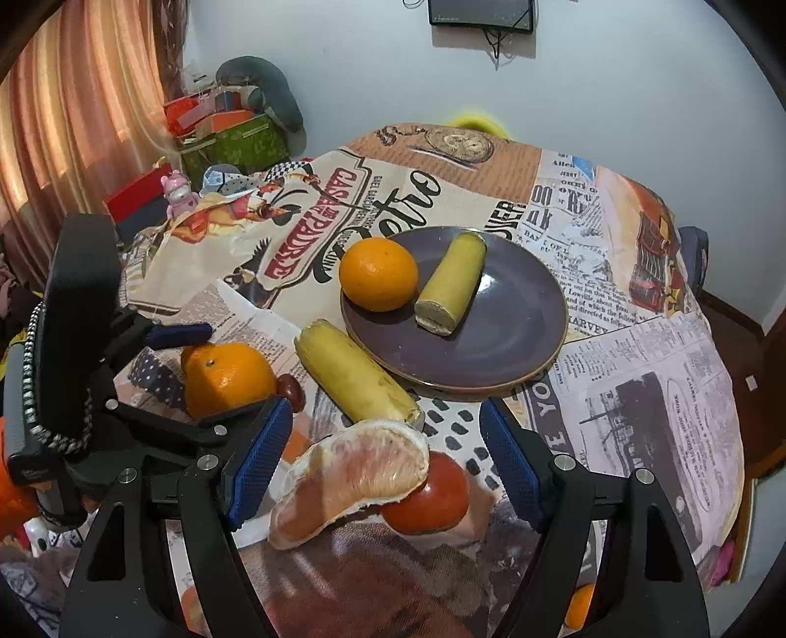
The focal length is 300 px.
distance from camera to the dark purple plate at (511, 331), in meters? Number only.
0.233
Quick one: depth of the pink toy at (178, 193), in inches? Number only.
28.2
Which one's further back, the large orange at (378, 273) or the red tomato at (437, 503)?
large orange
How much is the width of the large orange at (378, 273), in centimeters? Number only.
6.1
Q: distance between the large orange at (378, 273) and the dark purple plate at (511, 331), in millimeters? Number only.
117
